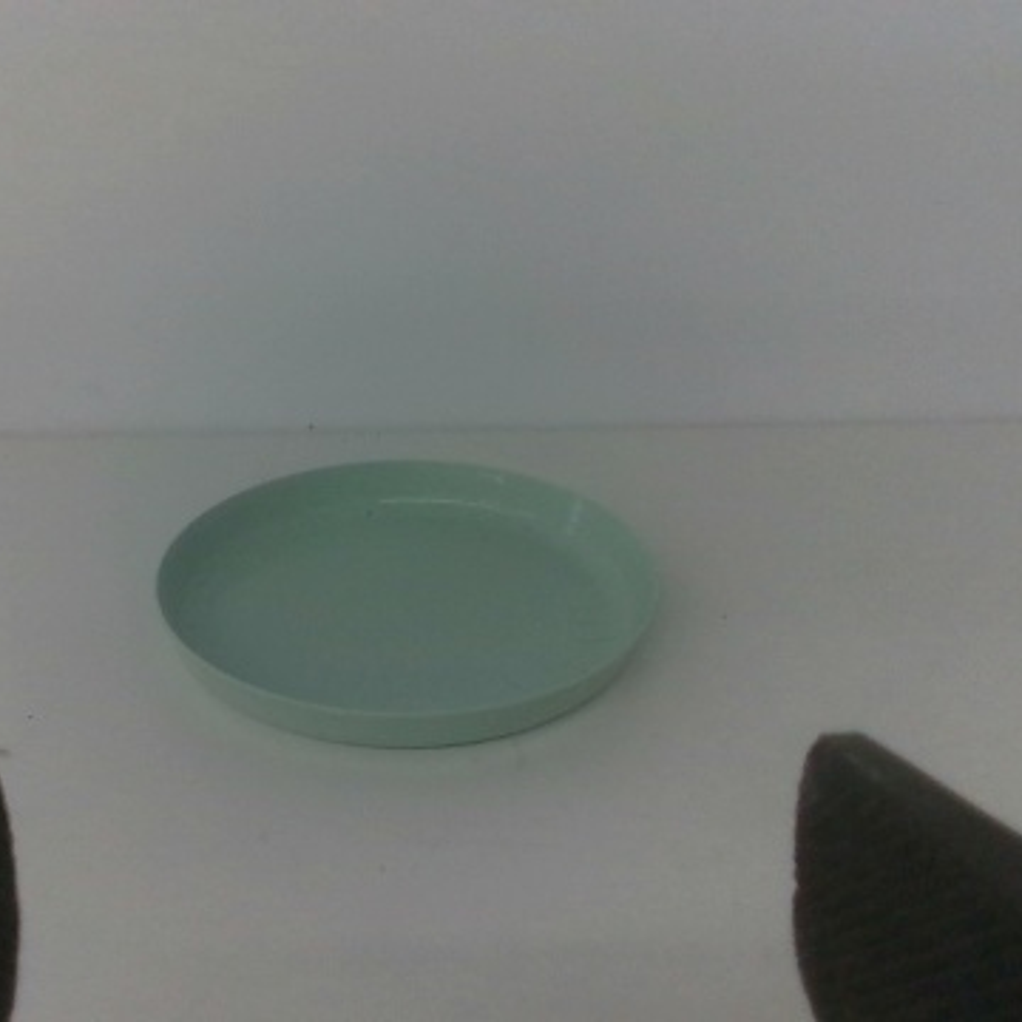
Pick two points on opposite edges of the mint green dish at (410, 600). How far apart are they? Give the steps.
Real size ≈ 17.8 cm
Edges: (160, 604), (654, 604)
Size in the image = 654 - 160 = 494 px
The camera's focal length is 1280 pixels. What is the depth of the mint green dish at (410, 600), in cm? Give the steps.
Distance from the camera = focal length · real size / size in the image = 1280 · 17.8 / 494 = 46.1 cm
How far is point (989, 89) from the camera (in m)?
0.561
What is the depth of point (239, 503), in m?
0.524
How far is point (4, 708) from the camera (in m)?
0.431
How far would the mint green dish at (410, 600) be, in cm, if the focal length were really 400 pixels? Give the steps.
Distance from the camera = focal length · real size / size in the image = 400 · 17.8 / 494 = 14.4 cm
